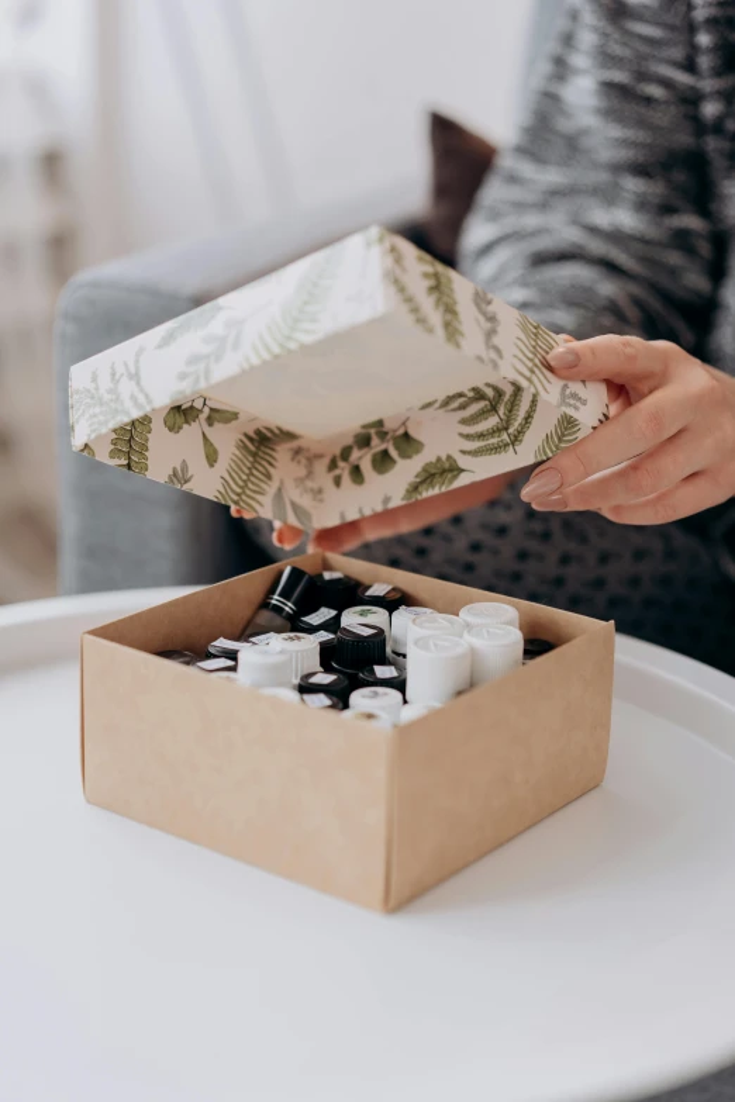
Query: What's the distance to the brown box near (340, 764) from the camera position? Give it in cm. Number only.
Result: 54.9
Query: For this image, determine the depth of the black container near (358, 650). Give it in cm. Number only.
Result: 62.4
Query: For a 0.9 centimeters opening, is the black container near (358, 650) narrow enough? Write 1 for yes and 0 for no.
Result: 0
Query: From where this photo was taken, how far away is the white cylindrical container near (437, 669)? Give it in cm. Number only.
Result: 59.2
Query: The white cylindrical container near (437, 669): how wide? Give it in cm. Number only.
Result: 2.2
